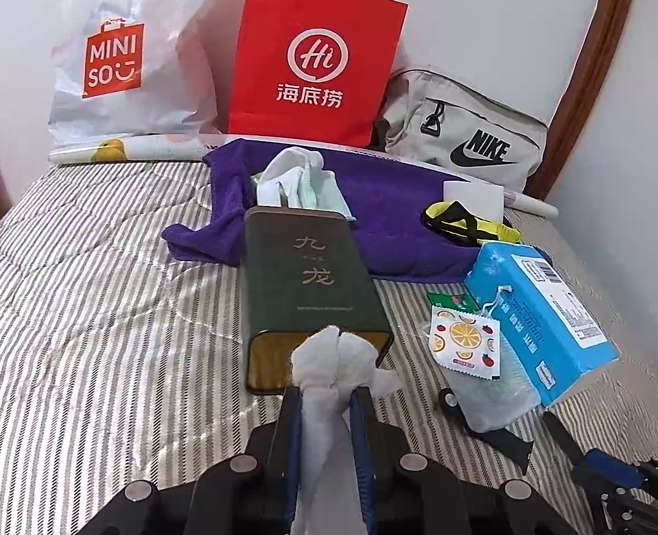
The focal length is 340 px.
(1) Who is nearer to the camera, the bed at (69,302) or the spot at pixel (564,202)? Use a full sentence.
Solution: Looking at the bed at (69,302) and the spot at pixel (564,202), what sits nearer the lens is the bed at (69,302).
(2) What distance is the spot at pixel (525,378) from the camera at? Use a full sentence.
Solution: From the viewpoint of this photo, the spot at pixel (525,378) is 9.7 in away.
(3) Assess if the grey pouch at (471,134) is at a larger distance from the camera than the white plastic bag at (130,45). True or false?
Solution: true
